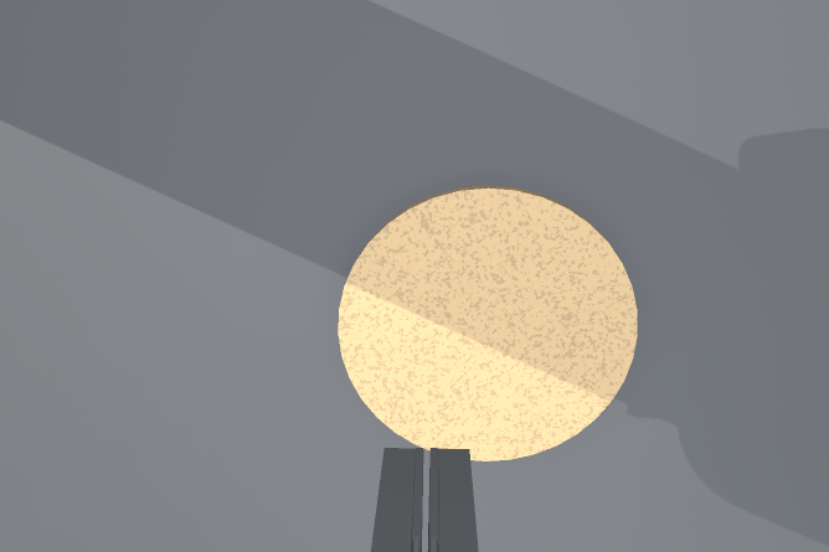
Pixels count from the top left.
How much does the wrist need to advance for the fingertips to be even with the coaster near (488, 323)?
About 0.116 m.
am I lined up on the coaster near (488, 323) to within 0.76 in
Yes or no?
No.
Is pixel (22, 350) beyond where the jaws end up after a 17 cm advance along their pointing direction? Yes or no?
No.
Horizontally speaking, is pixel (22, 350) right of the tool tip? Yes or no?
No.
